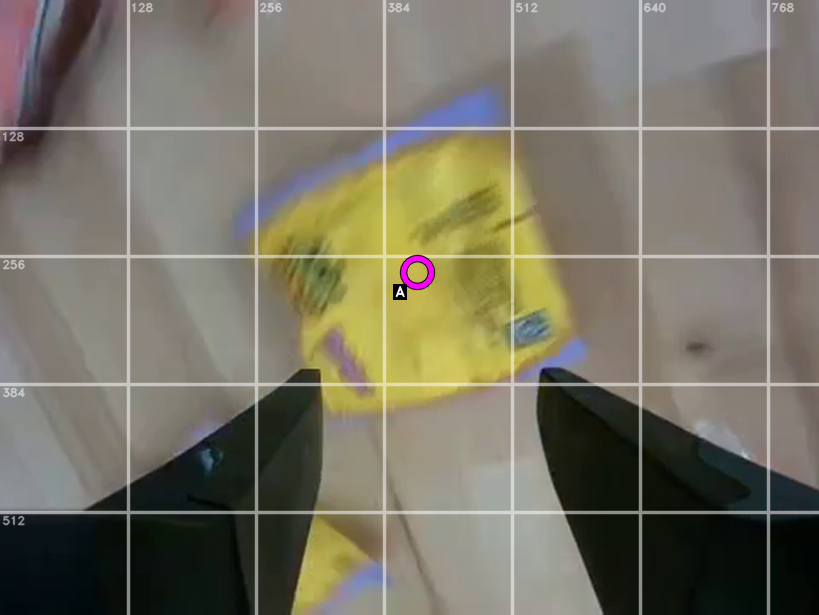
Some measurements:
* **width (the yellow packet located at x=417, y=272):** 7.4 centimetres.
